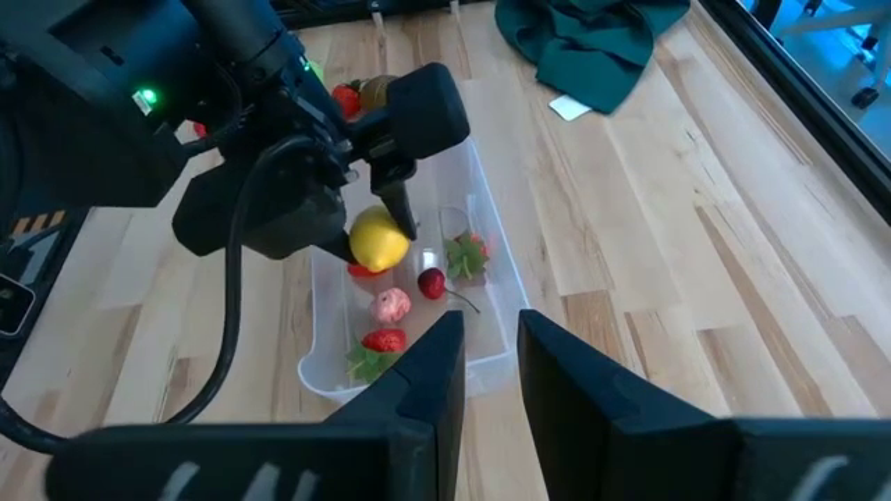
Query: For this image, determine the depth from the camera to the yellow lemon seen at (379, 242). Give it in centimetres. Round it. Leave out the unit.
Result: 31
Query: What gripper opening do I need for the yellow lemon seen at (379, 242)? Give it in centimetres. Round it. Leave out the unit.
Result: 4
